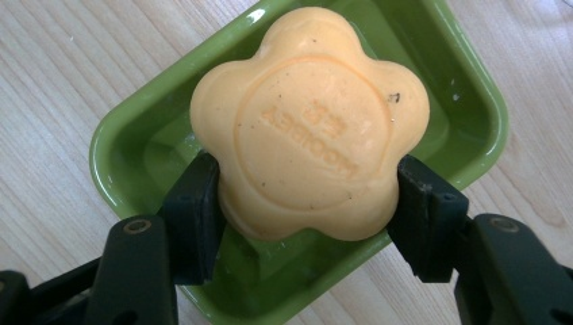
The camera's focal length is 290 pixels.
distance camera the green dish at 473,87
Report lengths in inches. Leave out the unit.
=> 3.8
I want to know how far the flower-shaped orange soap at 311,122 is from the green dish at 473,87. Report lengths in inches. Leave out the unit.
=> 2.5
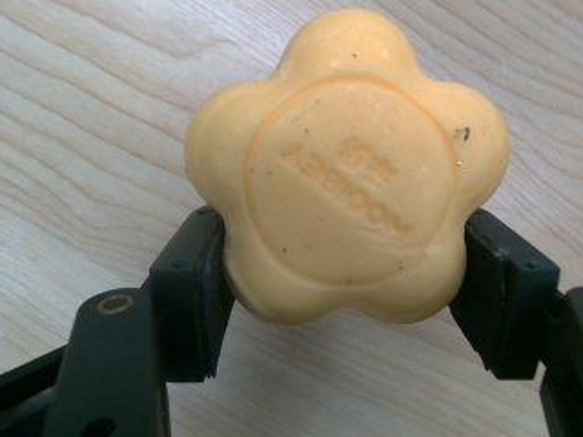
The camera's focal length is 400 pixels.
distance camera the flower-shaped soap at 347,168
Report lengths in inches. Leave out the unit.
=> 2.7
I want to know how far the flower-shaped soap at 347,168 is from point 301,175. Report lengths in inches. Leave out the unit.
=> 0.3
